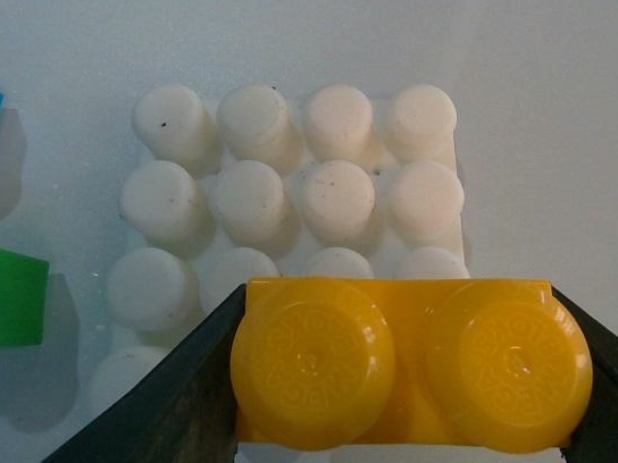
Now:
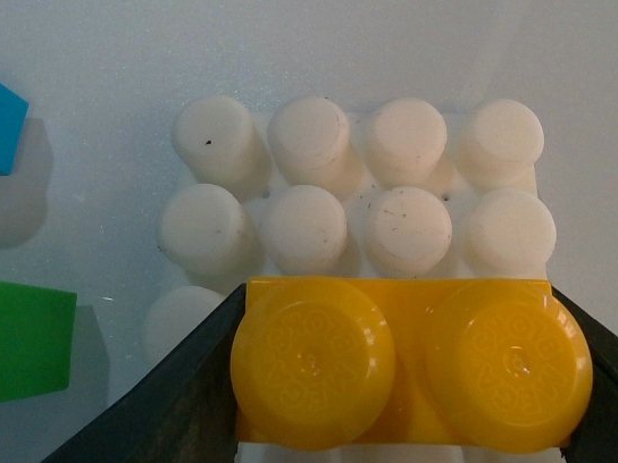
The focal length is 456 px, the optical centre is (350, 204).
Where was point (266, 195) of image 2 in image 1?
[216, 171]
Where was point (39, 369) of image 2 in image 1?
[15, 323]
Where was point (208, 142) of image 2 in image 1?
[163, 124]
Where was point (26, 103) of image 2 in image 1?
[1, 95]
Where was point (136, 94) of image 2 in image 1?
[103, 86]
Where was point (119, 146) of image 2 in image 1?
[87, 132]
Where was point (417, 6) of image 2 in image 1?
[357, 4]
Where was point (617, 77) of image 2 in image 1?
[531, 66]
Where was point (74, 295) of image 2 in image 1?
[46, 263]
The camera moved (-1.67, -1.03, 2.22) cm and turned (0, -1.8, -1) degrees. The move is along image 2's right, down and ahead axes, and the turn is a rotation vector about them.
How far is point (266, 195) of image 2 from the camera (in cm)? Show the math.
Same point in image 1: (216, 171)
Lens distortion: small
With the camera's turn undone = (216, 171) rotated by (0, 1.8, 1) degrees = (232, 169)
Shift in x = 232 - 266 = -34 px
Pixels from centre = 232 - 350 = -118 px
Depth = (focal length * move right - pixels from centre * move ahead) / shift = (456 * (-1.67) - (-118) * 2.22) / (-34) = (-761.52 - (-261.96)) / (-34) = -499.56 / (-34) = 14.7 cm
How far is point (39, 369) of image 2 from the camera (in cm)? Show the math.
Same point in image 1: (15, 323)
Lens distortion: small
With the camera's turn undone = (15, 323) rotated by (0, 1.8, 1) degrees = (35, 315)
Shift in y = 315 - 369 = -54 px
Pixels from centre = 315 - 204 = 111 px
Depth = (focal length * move down - pixels from centre * move ahead) / shift = (456 * (-1.03) - 111 * 2.22) / (-54) = (-469.68 - 246.42) / (-54) = -716.1 / (-54) = 13.3 cm
